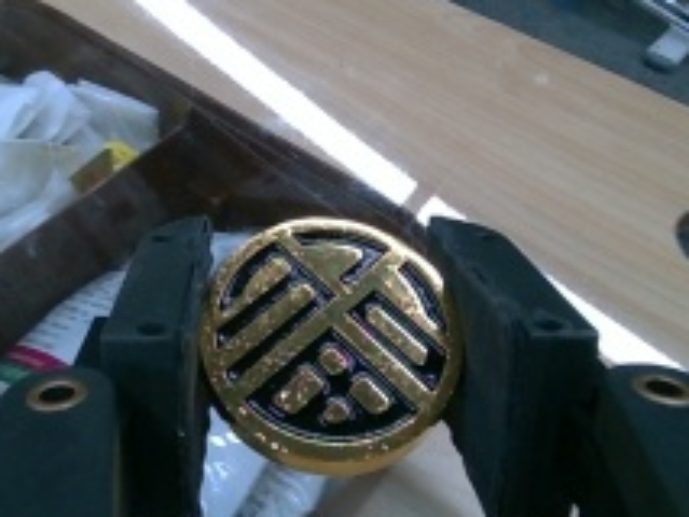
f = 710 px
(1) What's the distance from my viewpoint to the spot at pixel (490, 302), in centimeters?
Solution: 7.9 centimeters
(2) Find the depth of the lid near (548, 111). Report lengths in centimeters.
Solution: 37.3 centimeters
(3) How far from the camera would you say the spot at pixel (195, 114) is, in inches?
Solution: 10.0 inches
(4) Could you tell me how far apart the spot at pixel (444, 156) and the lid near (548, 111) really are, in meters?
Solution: 0.071 meters
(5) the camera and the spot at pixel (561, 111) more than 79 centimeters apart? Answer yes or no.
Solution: no
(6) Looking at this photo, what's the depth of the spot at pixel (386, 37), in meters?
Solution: 0.401 meters
